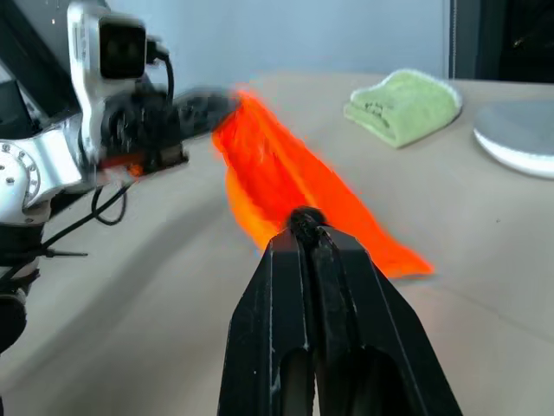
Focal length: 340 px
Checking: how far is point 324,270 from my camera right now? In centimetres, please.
7.1 cm
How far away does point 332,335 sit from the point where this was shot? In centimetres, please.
6.0 cm
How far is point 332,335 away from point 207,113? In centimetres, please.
19.2 cm
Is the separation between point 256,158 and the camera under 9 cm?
no
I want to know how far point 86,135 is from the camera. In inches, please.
9.5 in
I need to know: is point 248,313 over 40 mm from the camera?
yes
